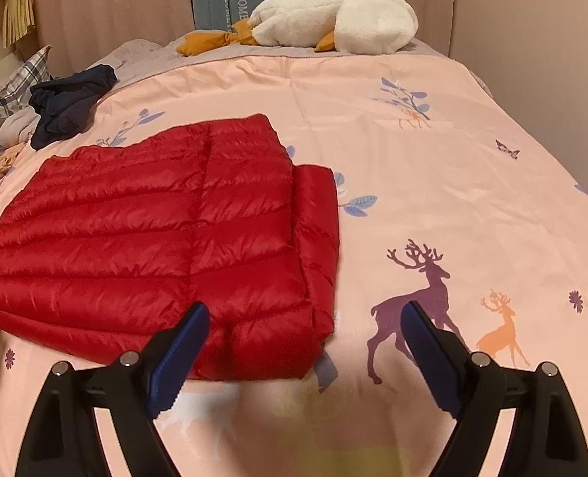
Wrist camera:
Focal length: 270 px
[INFO] pink bedspread in frame: 1
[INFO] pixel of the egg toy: Egg toy not visible
